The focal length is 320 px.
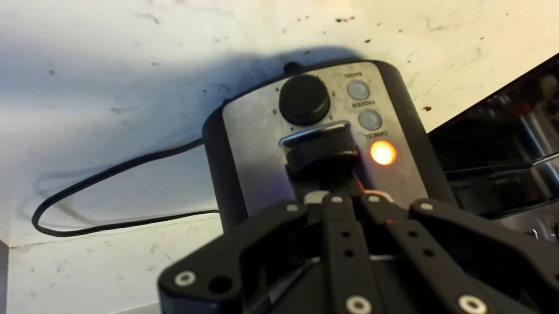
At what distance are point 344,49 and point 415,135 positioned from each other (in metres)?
0.081

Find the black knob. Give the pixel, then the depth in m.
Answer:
(304, 100), 0.155 m

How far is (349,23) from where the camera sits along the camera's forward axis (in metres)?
0.191

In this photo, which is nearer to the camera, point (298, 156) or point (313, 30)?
point (298, 156)

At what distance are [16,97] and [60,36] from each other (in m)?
0.055

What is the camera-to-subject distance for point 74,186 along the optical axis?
283 mm

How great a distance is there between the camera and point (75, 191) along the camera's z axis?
0.933 feet

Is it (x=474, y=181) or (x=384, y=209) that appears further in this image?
(x=474, y=181)

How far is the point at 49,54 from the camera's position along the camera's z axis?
0.515 ft

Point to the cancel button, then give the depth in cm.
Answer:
(382, 153), 15.7 cm

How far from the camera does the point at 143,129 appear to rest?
238mm

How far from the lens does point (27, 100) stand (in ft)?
0.595

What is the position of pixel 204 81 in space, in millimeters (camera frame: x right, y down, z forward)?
(-49, -50, 206)

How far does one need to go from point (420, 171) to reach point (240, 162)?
0.091 meters

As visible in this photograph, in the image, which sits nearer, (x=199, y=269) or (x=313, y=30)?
(x=199, y=269)

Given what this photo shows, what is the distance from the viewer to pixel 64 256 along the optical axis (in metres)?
0.436

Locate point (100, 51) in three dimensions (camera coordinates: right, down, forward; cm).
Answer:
(-9.2, -5.4, 16.3)

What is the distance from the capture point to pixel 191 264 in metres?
0.091

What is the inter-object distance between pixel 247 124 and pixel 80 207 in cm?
27.5
